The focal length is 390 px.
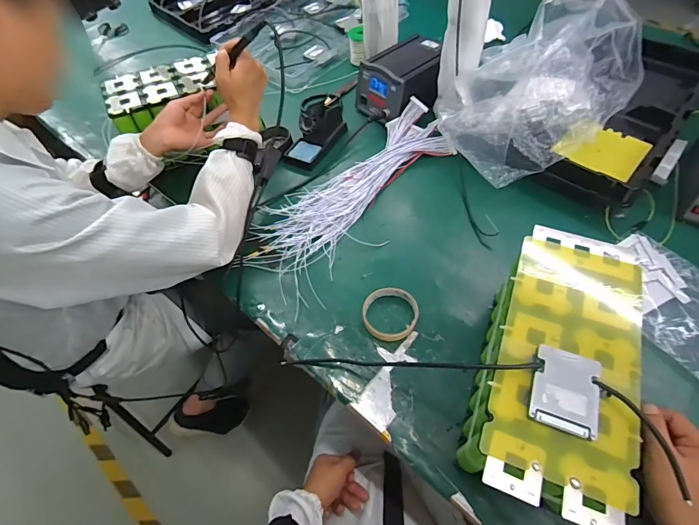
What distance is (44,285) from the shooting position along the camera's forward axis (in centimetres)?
48.5

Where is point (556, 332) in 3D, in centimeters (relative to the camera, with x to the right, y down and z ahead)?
(23.0, 7.8, 43.5)

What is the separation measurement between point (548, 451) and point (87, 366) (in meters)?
0.81

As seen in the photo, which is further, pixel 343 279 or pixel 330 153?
pixel 330 153

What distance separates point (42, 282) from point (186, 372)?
33.70 inches

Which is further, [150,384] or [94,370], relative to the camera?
[150,384]

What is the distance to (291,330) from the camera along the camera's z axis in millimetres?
597

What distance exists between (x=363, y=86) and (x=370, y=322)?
0.53 meters

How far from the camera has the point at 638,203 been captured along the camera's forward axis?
680 mm

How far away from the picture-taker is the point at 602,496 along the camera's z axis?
0.35 m

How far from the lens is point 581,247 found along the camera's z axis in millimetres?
493

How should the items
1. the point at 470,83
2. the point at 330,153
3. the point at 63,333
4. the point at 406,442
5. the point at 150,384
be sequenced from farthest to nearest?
the point at 150,384 > the point at 330,153 > the point at 470,83 > the point at 63,333 > the point at 406,442

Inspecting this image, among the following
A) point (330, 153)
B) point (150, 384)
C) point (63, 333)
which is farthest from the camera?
point (150, 384)

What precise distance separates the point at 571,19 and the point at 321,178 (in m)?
0.47

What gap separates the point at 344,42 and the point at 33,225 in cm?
89.1

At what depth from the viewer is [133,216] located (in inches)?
19.49

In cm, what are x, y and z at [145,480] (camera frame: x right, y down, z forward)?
(-57.7, 61.6, 110.5)

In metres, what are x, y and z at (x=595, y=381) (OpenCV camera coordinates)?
(0.248, 0.119, 0.394)

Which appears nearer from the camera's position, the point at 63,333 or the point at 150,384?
the point at 63,333

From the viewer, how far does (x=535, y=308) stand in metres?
0.45

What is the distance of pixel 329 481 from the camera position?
23.45 inches

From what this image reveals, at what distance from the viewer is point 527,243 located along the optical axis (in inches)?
19.61

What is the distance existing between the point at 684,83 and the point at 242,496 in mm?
1492
